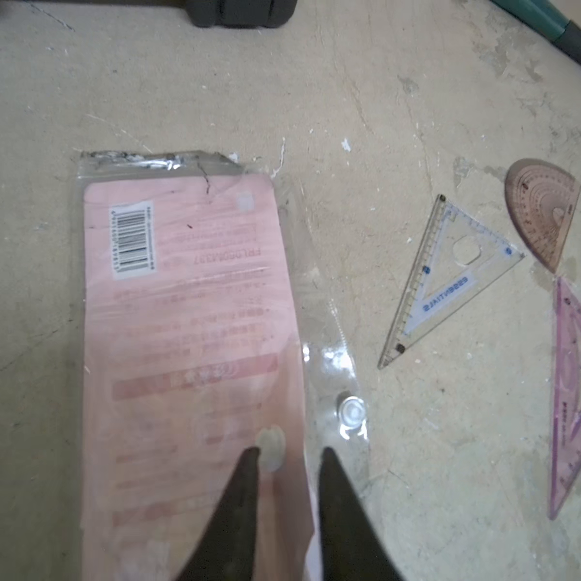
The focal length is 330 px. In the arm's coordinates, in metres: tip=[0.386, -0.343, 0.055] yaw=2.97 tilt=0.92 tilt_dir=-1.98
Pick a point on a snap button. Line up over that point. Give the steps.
Snap button: at (351, 413)
Spot straight below the gripper: (273, 465)
Offset right in the image ≈ 0.039 m
Offset up in the image ≈ 0.017 m
Image right, in the arm's axes = (cos(yaw), sin(yaw)) = (cos(2.97), sin(2.97)) = (-0.985, 0.171)
Image up, in the arm's axes = (-sin(yaw), cos(yaw)) = (-0.171, -0.985)
Move = offset right × image right + offset up × image up = 0.039 × (-0.985, 0.171) + 0.017 × (-0.171, -0.985) = (-0.041, -0.010) m
New position = tip + move = (0.386, -0.343) + (-0.041, -0.010) = (0.345, -0.353) m
Distance to move = √((-0.041)² + (-0.010)²) = 0.042 m
Lined up before the move (within 0.02 m)? 0.042 ≥ 0.02, so no
